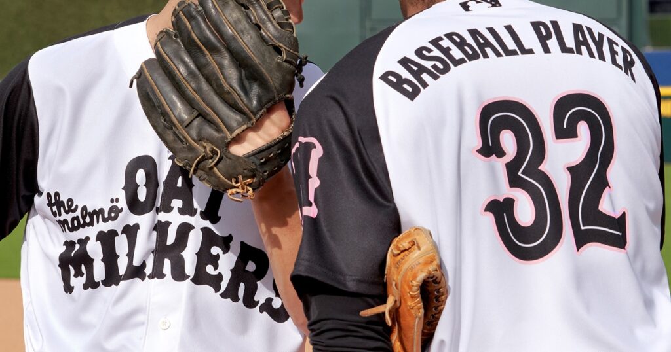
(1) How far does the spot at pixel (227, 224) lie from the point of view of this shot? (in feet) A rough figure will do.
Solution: Somewhere near 7ft.
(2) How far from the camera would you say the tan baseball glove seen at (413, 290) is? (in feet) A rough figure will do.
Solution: Depth: 6ft.
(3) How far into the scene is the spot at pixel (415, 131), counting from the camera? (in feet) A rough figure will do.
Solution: The depth is 6ft.
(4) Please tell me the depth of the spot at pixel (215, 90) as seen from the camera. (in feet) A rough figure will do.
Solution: Roughly 7ft from the viewpoint.
